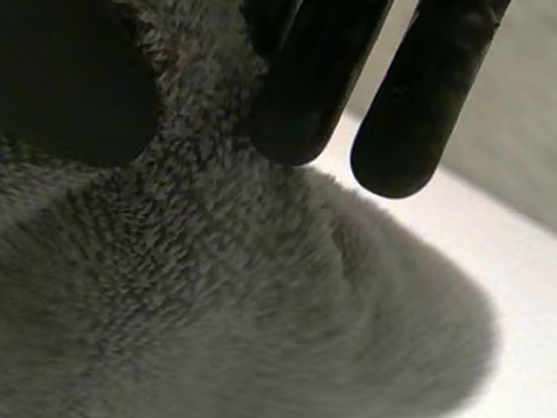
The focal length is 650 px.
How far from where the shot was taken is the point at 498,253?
0.58 metres

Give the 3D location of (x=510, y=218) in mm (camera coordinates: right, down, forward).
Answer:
(216, 8, 640)

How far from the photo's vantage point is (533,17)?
0.62 meters

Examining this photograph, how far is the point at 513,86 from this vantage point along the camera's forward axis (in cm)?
64.0

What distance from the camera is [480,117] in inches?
26.00

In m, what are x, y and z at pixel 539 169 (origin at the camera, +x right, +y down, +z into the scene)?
(0.244, -0.038, 0.642)

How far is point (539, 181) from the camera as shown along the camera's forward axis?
64.3 cm

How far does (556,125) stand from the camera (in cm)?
62.8

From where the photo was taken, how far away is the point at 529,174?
0.65 meters

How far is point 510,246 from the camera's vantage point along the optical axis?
0.59 m

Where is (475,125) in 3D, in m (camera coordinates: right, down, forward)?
(0.193, -0.083, 0.663)

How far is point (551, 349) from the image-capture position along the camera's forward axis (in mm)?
484
